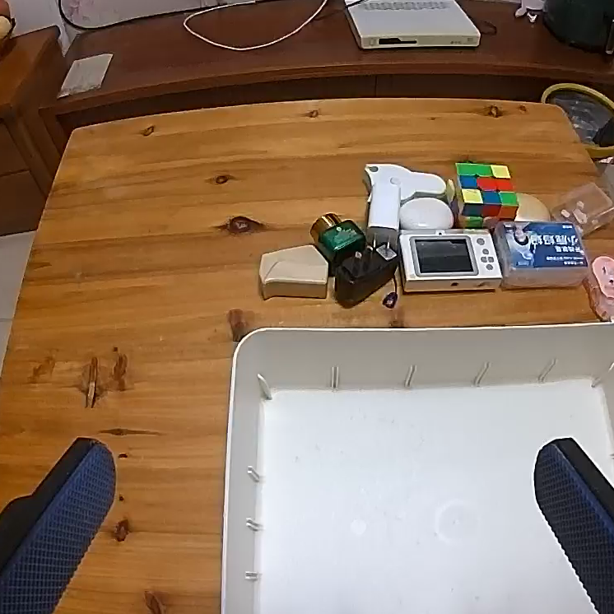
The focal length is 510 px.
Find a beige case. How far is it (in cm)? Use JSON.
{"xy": [292, 276], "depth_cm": 42.3}
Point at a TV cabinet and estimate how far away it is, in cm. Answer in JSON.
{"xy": [319, 53], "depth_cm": 113.4}
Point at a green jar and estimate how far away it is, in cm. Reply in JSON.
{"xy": [337, 239], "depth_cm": 42.5}
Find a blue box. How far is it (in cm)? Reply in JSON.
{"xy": [546, 253], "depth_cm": 42.4}
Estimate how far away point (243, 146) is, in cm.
54.4
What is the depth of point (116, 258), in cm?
46.6
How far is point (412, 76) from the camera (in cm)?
114.4
